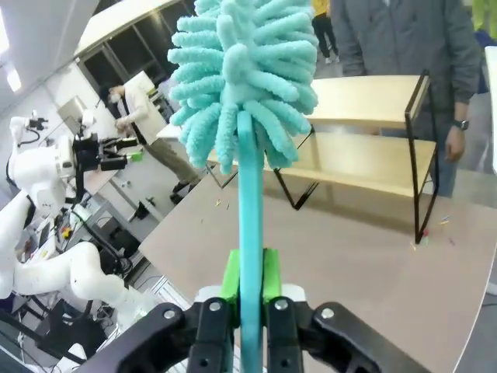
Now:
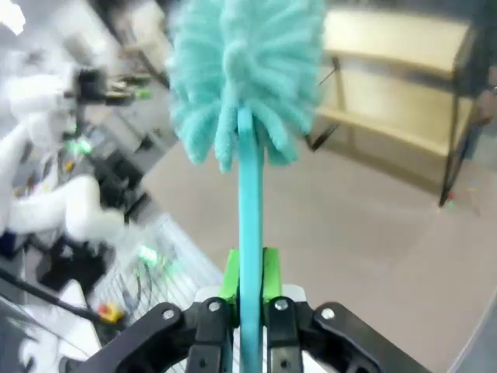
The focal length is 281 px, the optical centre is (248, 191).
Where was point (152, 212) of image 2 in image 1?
[149, 279]
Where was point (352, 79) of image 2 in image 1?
[325, 143]
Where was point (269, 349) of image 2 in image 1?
on the gripper
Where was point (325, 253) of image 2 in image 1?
[314, 300]
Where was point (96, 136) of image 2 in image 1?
[92, 205]
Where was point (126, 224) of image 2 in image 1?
[127, 287]
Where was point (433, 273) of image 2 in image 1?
[415, 304]
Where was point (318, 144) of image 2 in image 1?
[301, 203]
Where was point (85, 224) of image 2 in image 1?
[90, 284]
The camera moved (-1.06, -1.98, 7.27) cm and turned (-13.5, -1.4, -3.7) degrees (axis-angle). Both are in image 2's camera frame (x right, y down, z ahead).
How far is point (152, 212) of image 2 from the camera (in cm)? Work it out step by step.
Same point in image 1: (149, 279)
Lens distortion: too large to triangulate
Depth by eye ≈ 234.3 cm
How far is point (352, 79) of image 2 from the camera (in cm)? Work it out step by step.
Same point in image 1: (325, 143)
Lens distortion: too large to triangulate
Depth by eye ≈ 67.0 cm
